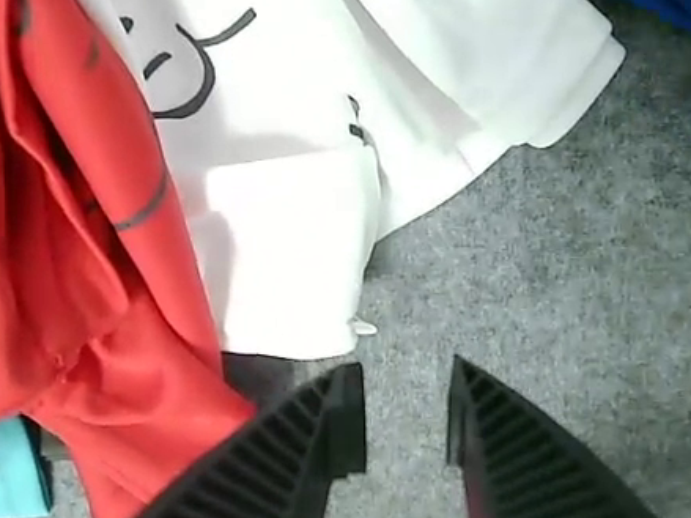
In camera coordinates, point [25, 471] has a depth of 0.244 m.
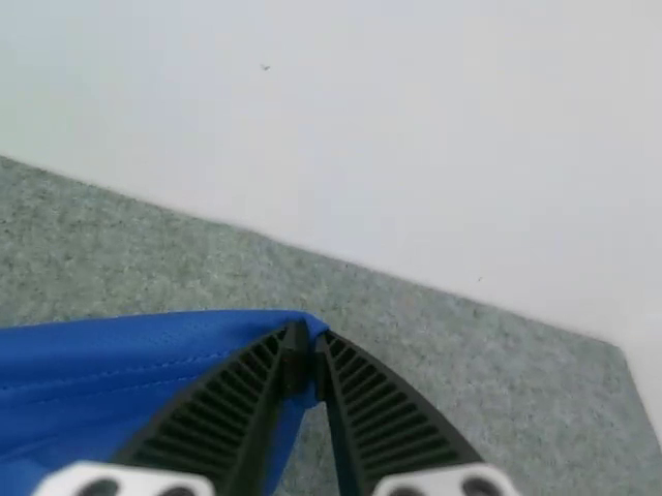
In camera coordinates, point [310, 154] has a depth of 0.301 m.
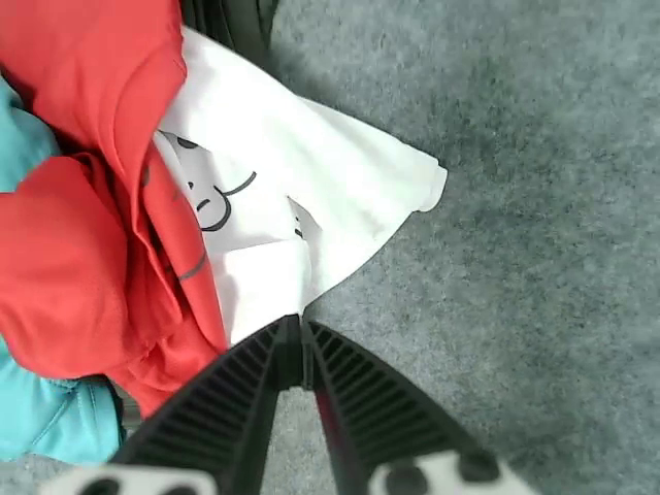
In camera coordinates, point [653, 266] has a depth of 0.251 m.
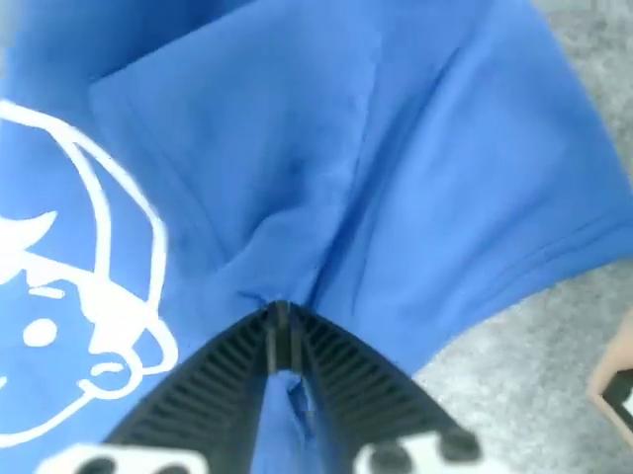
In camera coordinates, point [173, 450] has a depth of 0.079 m.
